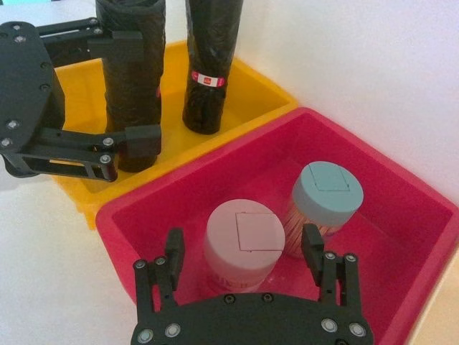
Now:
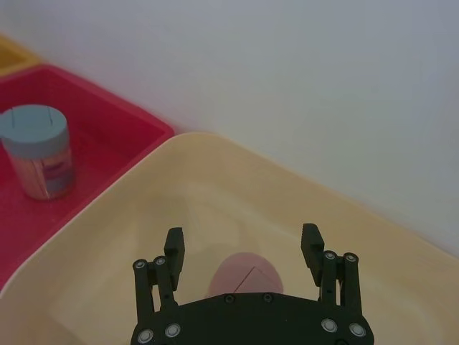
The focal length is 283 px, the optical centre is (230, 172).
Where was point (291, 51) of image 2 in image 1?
out of view
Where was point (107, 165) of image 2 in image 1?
[350, 227]
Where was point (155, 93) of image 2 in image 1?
[438, 159]
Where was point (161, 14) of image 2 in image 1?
out of view
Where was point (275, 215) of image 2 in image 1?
out of view
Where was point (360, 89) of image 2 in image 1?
out of view
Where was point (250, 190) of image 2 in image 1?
out of view
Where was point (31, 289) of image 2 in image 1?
out of view
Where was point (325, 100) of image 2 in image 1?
out of view
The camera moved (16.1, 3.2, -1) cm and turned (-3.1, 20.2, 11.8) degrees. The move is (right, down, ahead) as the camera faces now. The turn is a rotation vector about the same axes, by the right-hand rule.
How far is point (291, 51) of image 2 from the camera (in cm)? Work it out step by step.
In image 1: out of view, so can't triangulate
Estimated depth ≈ 22.6 cm
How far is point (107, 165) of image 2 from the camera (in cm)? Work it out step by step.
In image 1: (350, 227)
Lens distortion: small
Corrected for the turn = (350, 227) rotated by (3.1, -20.2, -11.8) degrees = (250, 194)
Disparity in x = 250 − 107 = 143 px
Pixels from centre = 250 − 230 = 20 px
Depth = (focal length × move right − pixels from centre × move ahead) ÷ disparity = (283 × 16.1 − 20 × (-1)) ÷ 143 = (4556.3 − (-20)) ÷ 143 = 4576.3 ÷ 143 = 32.0 cm
